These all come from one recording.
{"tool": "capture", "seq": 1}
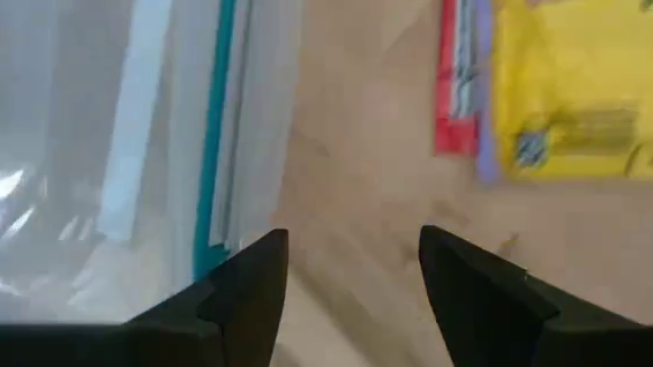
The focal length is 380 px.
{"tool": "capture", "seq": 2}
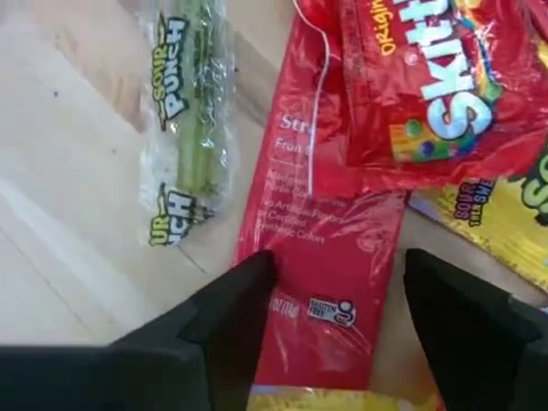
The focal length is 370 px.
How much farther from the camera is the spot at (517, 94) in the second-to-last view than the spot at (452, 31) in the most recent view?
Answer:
2.1 inches
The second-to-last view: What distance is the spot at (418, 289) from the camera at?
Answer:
5.6 inches
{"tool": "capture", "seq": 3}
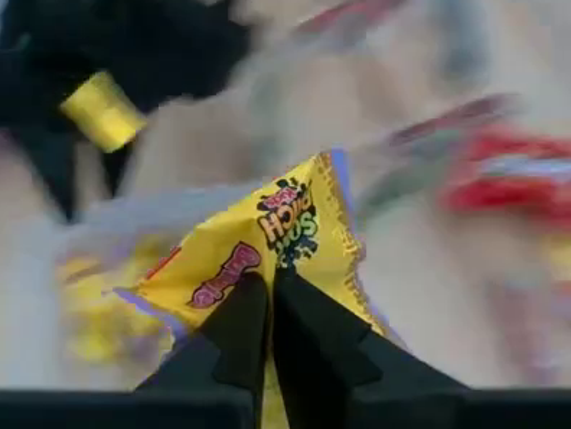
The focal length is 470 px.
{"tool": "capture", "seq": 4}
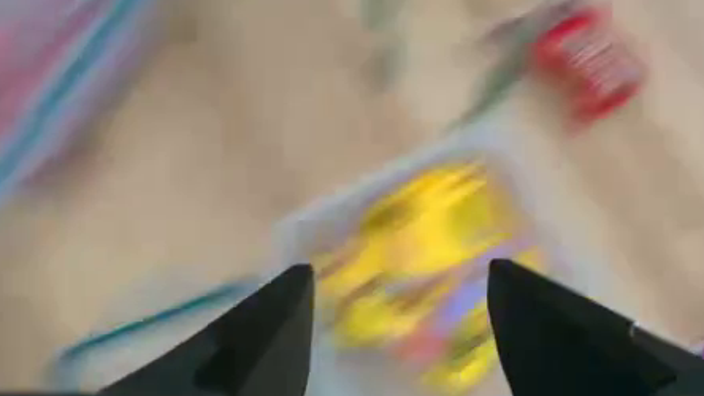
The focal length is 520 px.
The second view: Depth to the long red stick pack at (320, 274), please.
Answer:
4.1 inches
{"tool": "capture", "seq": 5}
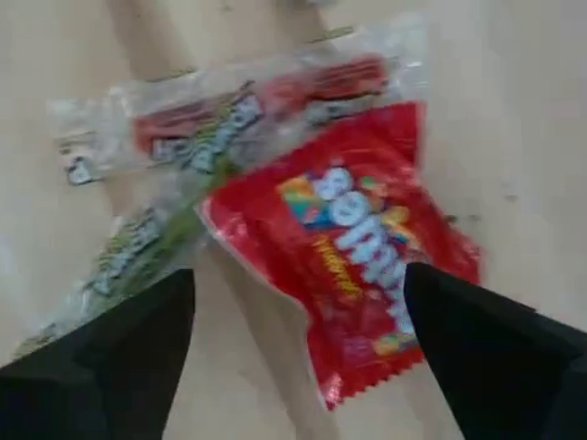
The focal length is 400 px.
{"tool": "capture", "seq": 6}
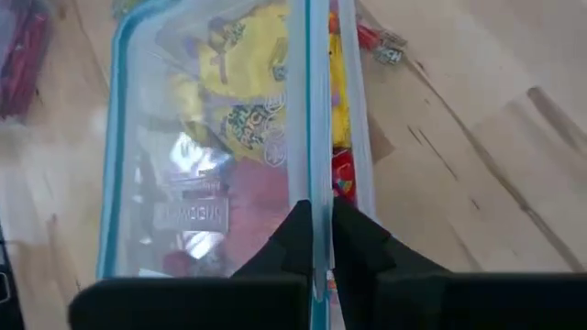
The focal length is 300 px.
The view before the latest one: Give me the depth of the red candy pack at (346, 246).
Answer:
4.3 inches
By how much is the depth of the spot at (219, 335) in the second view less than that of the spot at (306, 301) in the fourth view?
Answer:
1.0 inches
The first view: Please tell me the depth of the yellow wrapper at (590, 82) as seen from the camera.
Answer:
4.7 inches
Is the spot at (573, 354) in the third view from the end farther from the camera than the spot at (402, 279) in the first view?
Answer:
nope
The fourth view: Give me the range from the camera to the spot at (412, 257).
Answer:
13.3 inches
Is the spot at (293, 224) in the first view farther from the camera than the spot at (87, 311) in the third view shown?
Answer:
nope
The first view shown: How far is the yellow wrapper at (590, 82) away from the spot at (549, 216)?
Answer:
1.8 inches
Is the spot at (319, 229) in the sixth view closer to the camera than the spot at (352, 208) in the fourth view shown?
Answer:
yep
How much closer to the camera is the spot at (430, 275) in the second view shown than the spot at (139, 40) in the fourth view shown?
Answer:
14.1 inches
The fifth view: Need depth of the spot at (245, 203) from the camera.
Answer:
4.2 inches
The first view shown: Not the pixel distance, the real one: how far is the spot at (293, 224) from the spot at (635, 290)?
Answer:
4.8 inches
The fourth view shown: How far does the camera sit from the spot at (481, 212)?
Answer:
14.0 inches
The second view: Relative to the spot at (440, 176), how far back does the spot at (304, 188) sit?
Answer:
0.8 inches
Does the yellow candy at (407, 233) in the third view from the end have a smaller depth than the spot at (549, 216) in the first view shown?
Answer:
nope
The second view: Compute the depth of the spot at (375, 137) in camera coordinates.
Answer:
3.2 inches
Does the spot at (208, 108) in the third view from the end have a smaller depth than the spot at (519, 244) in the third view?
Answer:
nope
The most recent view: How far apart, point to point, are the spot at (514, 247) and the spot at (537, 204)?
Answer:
1.1 inches
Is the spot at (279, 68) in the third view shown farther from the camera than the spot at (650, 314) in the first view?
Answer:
yep
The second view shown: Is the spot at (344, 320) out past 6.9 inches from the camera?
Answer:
nope
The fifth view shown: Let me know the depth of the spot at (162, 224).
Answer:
5.2 inches
